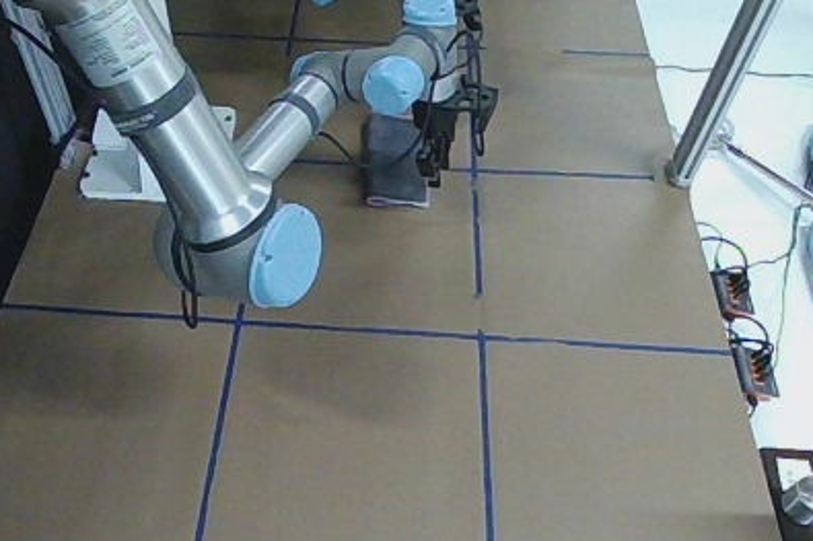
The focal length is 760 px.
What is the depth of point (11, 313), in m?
1.26
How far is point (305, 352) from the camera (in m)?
1.22
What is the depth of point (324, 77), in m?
1.11
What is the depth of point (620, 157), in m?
1.50
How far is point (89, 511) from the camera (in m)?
1.06
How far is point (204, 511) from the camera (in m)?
1.06
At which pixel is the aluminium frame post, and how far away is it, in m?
(764, 3), 1.130 m
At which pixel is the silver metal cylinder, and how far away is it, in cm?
(809, 500), 109.3 cm
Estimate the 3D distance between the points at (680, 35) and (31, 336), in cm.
170.3
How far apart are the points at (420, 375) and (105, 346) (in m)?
0.51
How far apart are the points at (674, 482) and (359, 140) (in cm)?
86.1
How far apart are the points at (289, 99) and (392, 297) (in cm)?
37.4
